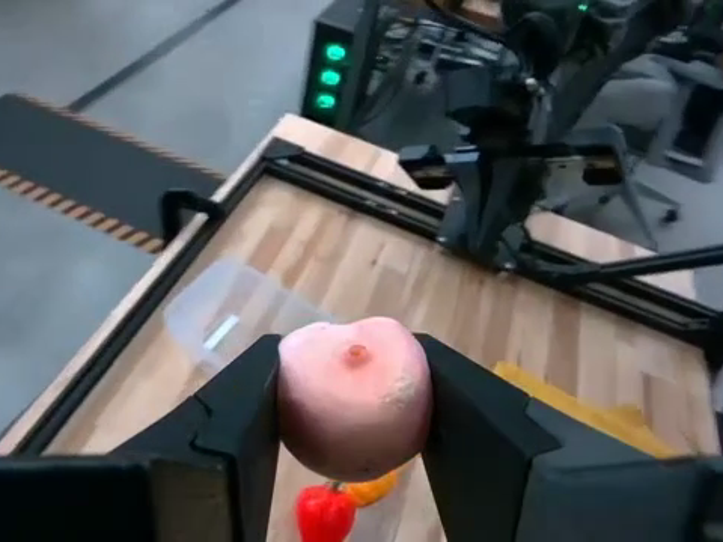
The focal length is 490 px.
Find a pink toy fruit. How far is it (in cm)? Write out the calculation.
Pixel: (356, 395)
Edge pixels: (348, 324), (363, 481)
Span in the image = sqrt((363 - 348)**2 + (481 - 324)**2) = 158 px
Real span ~ 2.9 cm
Distance = focal length * real span / span in the image = 490 * 2.9 / 158 = 9.0 cm
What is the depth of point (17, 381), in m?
1.42
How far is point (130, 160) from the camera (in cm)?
208.4
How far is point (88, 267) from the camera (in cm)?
170.4
